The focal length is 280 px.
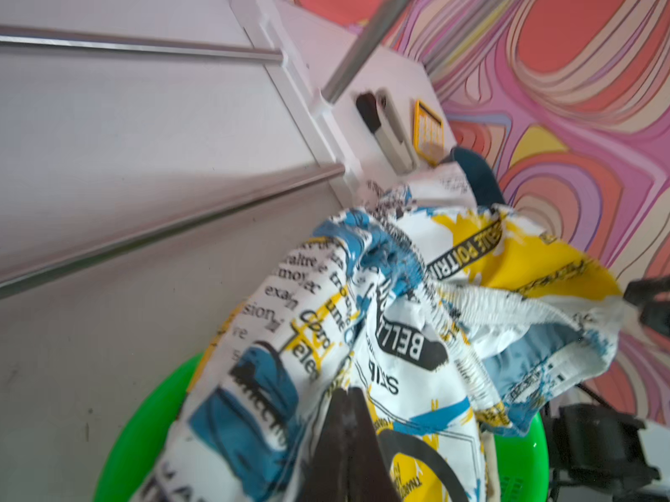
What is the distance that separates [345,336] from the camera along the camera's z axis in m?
0.119

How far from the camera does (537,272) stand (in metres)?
0.238

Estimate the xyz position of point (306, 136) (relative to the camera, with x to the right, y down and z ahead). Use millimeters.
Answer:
(-39, -148, 387)

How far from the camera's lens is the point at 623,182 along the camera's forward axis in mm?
514

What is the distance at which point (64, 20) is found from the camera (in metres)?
0.261

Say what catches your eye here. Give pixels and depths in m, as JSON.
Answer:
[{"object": "elastic waistband", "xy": [506, 299], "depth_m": 0.233}]

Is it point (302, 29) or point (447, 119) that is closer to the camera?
point (302, 29)

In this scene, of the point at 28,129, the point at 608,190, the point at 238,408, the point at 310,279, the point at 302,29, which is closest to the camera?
the point at 238,408

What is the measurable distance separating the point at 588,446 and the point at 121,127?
0.605 meters

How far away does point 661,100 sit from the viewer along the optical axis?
46.5cm

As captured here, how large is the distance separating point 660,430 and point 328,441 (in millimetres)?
487

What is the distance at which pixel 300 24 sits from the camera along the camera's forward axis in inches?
18.72

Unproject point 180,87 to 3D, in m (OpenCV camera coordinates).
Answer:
(-0.165, -0.164, 0.304)

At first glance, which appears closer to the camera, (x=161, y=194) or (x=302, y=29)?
(x=161, y=194)

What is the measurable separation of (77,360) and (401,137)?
491mm

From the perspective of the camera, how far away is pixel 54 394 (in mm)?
184

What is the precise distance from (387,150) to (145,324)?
1.368 feet

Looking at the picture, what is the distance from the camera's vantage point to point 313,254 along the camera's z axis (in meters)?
0.138
